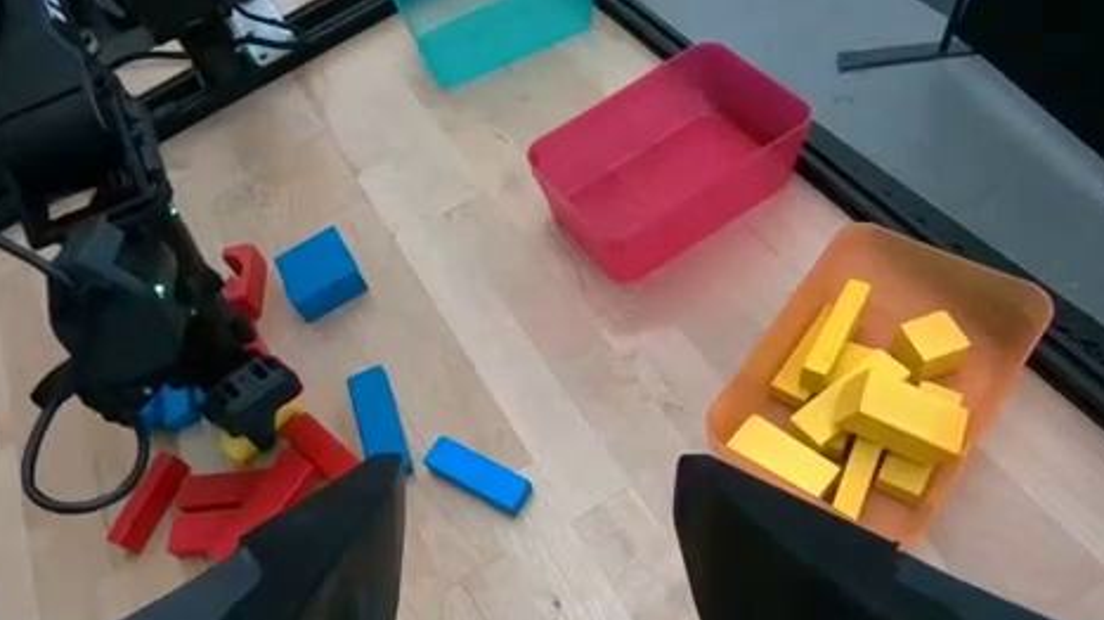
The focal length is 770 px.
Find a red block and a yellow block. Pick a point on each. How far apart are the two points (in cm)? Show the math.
Red block: at (152, 498), depth ~ 57.4 cm
Yellow block: at (767, 443), depth ~ 45.8 cm
Gap in the image plane ~ 42.2 cm
Depth gap = 57.4 - 45.8 = 11.6 cm
Distance = sqrt(gap in the image plane**2 + depth gap**2) = sqrt(42.2**2 + 11.6**2) = 43.8 cm
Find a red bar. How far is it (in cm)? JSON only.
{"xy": [209, 488], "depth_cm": 57.1}
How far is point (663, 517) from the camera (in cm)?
48.8
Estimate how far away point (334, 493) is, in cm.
8.8
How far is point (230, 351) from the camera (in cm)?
51.7
